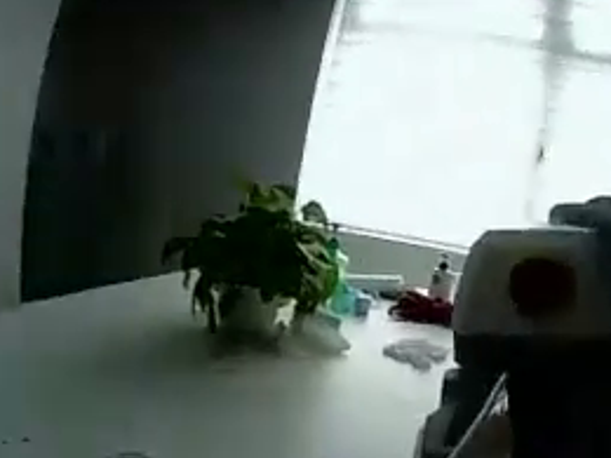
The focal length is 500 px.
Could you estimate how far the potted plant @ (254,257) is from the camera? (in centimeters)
Roughly 103.4 cm.

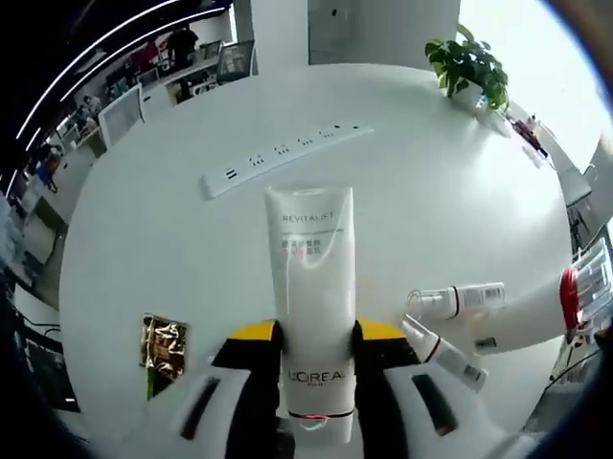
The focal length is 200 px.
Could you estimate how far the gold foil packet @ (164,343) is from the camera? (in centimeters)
Roughly 13.8 cm.

